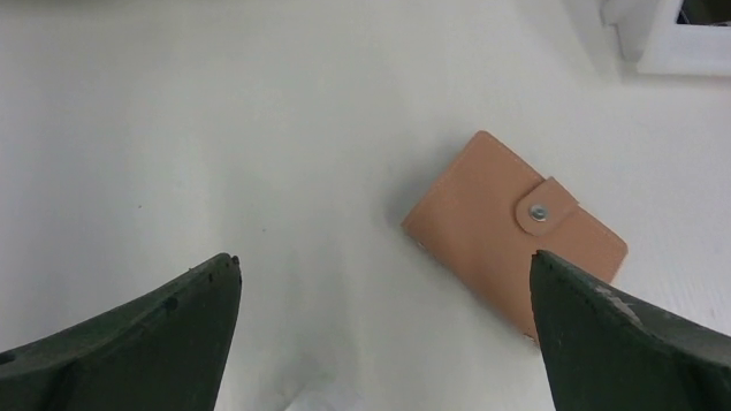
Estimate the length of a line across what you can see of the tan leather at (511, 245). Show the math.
Physical span ≈ 7.5 cm
Opposite edges: (474, 290), (561, 186)
Apparent span = √((561 - 474)² + (290 - 186)²) = 136 px
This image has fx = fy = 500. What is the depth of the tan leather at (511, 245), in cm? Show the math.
Distance from the camera = focal length × physical span / apparent span = 500 × 7.5 / 136 = 27.6 cm
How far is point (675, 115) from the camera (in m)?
0.323
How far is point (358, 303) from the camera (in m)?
0.261
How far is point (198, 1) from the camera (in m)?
0.310
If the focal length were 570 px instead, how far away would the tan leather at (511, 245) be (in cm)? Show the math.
Distance from the camera = focal length × physical span / apparent span = 570 × 7.5 / 136 = 31.4 cm
